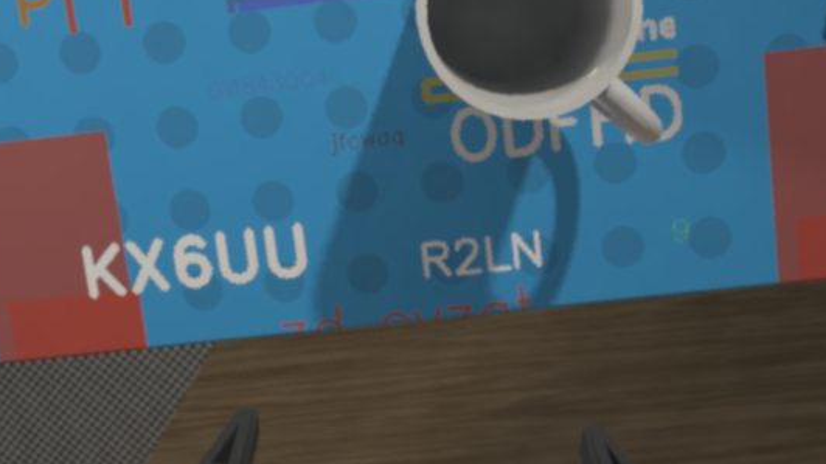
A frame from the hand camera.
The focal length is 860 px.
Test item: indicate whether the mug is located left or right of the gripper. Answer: Right
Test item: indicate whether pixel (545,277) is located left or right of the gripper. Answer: Right
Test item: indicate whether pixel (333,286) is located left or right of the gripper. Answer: Left
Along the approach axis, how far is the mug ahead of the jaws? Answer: Approximately 24 cm
